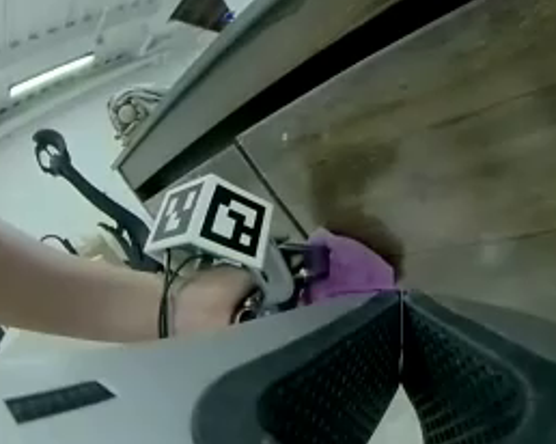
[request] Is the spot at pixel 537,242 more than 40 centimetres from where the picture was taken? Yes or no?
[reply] no
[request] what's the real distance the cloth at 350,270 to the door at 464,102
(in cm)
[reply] 21.9 centimetres
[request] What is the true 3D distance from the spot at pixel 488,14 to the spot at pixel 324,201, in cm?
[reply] 25.6 centimetres
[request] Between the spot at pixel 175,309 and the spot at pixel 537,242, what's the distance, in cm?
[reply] 31.8 centimetres
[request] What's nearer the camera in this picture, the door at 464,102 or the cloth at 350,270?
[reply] the door
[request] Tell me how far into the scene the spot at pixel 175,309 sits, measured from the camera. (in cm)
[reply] 29.2 centimetres
